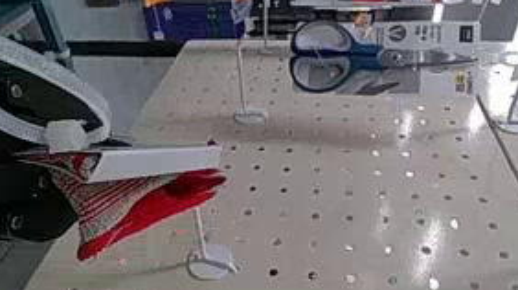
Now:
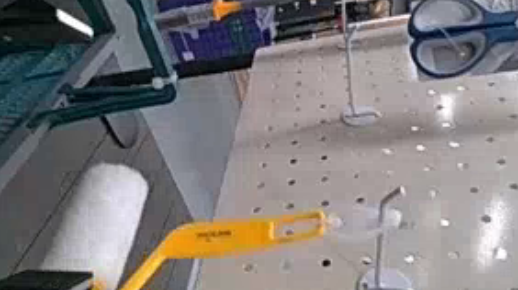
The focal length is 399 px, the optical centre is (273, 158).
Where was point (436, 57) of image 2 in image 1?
[311, 73]
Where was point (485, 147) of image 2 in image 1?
[340, 157]
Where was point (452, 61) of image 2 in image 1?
[324, 79]
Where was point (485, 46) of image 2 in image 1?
[349, 71]
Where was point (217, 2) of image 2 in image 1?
out of view
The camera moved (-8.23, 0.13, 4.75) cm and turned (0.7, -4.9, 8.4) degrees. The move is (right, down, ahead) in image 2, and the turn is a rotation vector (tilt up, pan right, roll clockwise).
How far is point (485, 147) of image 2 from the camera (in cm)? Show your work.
In image 1: (340, 157)
Lens distortion: small
With the camera's turn undone = (340, 157) rotated by (-0.7, 4.9, -8.4) degrees = (375, 149)
Parallax in x = 375 - 485 = -110 px
Pixels from centre = 375 - 273 = 102 px
Depth = (focal length × move right - pixels from centre × move ahead) / parallax = (399 × (-8.23) - 102 × 4.75) / (-110) = (-3283.77 - 484.5) / (-110) = -3768.27 / (-110) = 34.3 cm
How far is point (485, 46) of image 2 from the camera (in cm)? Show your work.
In image 1: (349, 71)
Lens distortion: small
With the camera's turn undone = (349, 71) rotated by (-0.7, 4.9, -8.4) degrees = (371, 62)
Parallax in x = 371 - 485 = -114 px
Pixels from centre = 371 - 273 = 98 px
Depth = (focal length × move right - pixels from centre × move ahead) / parallax = (399 × (-8.23) - 98 × 4.75) / (-114) = (-3283.77 - 465.5) / (-114) = -3749.27 / (-114) = 32.9 cm
